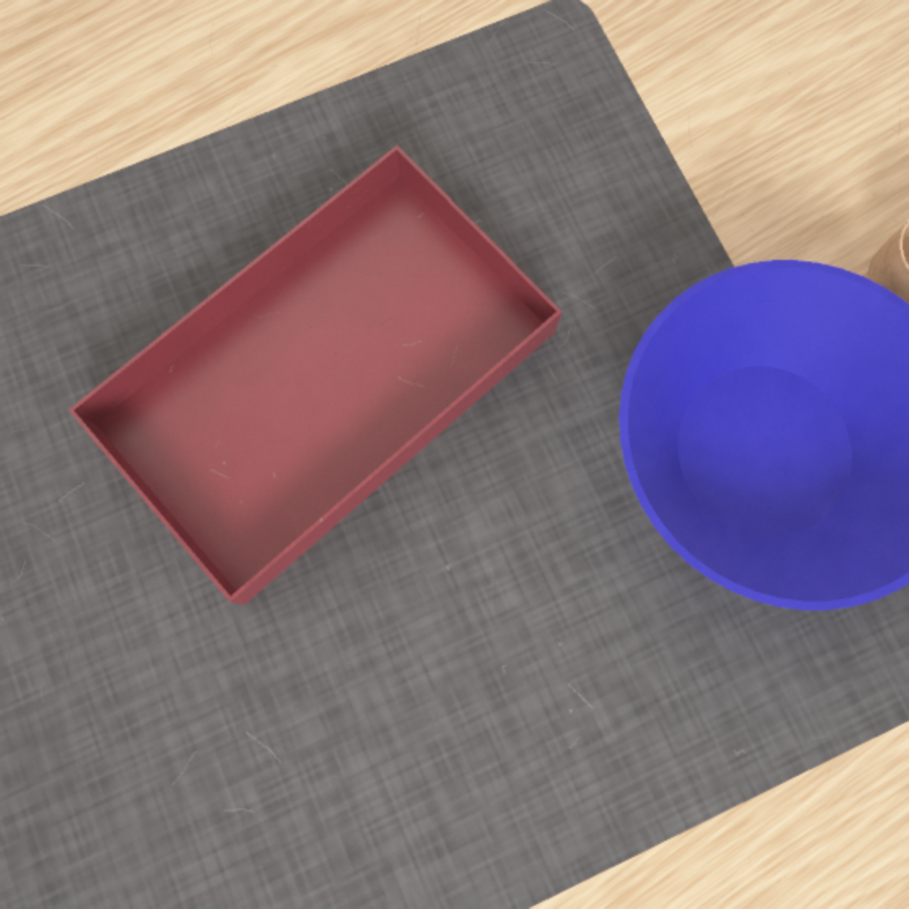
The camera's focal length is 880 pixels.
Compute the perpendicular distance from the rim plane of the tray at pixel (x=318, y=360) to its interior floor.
Around 0.024 m.
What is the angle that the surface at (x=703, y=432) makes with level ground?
Around 0 degrees.
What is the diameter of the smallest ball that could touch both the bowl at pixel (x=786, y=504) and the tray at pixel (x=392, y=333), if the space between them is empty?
Around 0.040 m.
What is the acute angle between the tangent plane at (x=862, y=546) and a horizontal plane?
Around 53 degrees.
